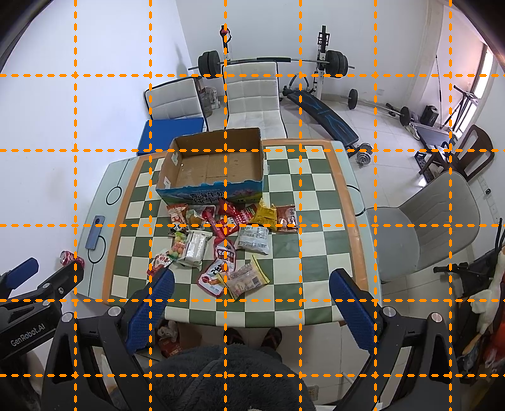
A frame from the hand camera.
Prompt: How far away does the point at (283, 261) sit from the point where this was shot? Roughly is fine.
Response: 52 centimetres

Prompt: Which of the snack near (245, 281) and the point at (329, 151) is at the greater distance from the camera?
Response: The point at (329, 151)

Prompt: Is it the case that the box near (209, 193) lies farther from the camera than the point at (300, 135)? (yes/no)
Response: No

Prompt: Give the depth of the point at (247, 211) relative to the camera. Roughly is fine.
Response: 58 centimetres

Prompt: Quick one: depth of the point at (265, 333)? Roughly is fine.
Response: 102 centimetres

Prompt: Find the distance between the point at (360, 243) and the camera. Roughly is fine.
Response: 52 centimetres

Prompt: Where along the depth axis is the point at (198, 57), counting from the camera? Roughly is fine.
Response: 163 centimetres

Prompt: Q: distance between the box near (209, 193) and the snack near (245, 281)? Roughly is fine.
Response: 26 centimetres

